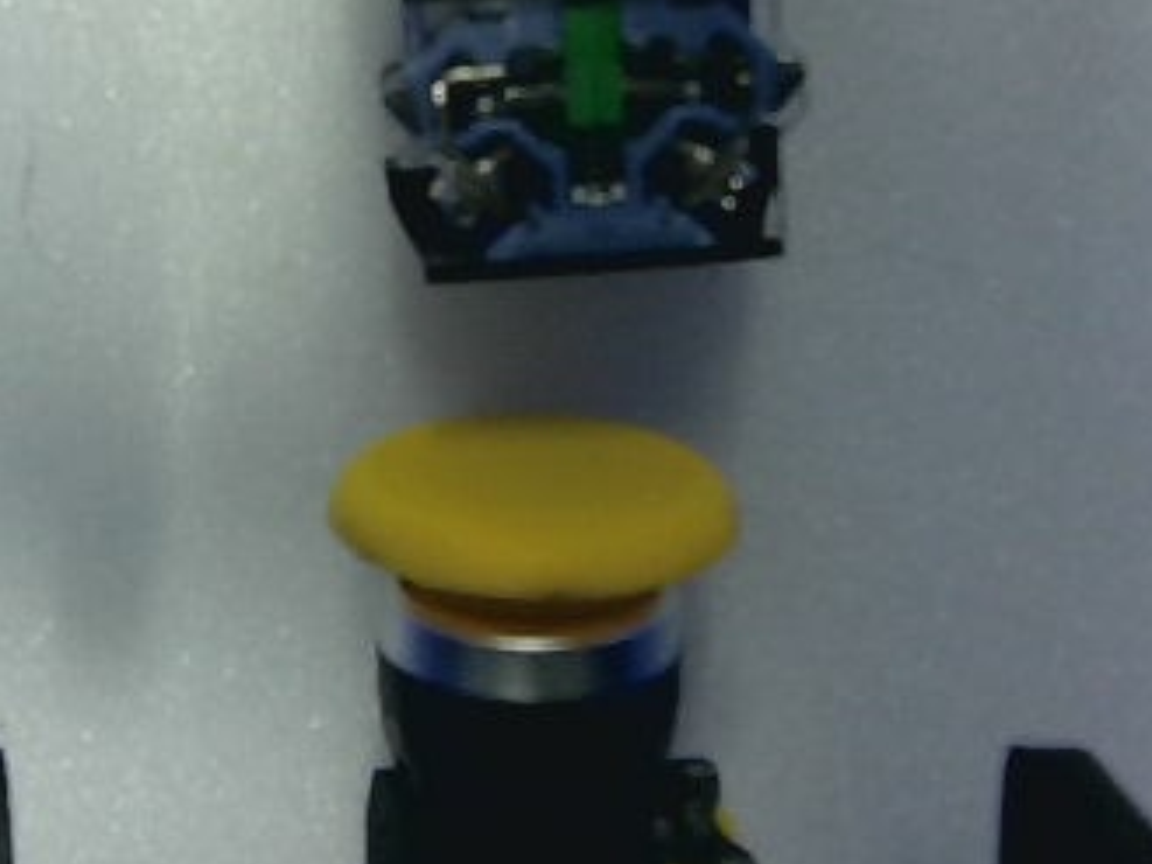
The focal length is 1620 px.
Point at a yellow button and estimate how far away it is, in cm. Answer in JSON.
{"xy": [498, 508], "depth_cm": 15.1}
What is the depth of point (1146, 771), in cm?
17.9
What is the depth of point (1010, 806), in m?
0.143
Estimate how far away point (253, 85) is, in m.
0.172
